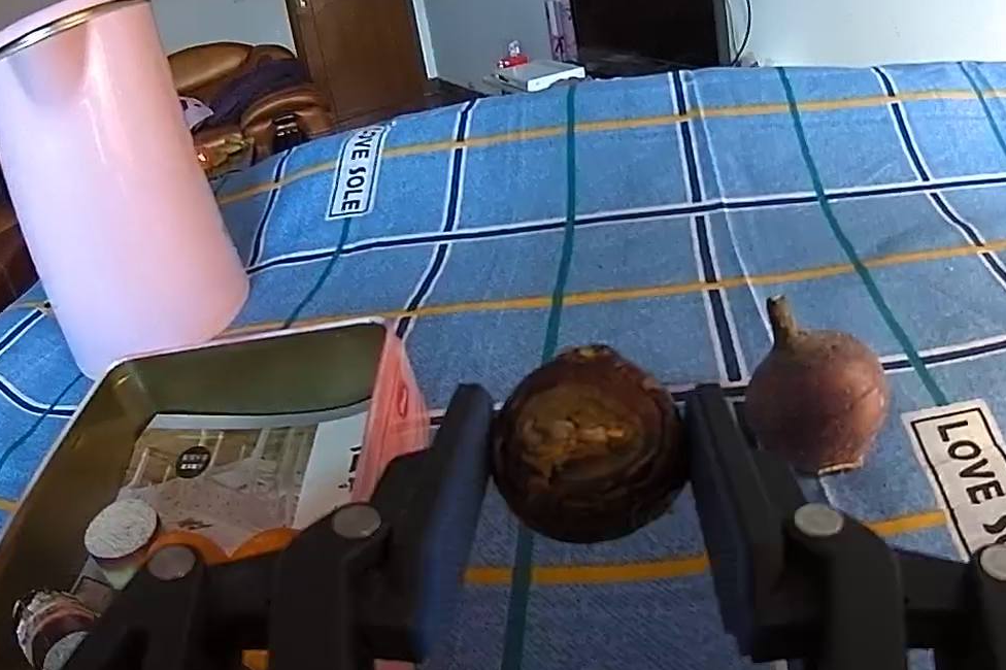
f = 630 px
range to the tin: 9 inches
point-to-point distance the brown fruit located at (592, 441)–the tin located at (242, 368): 8 inches
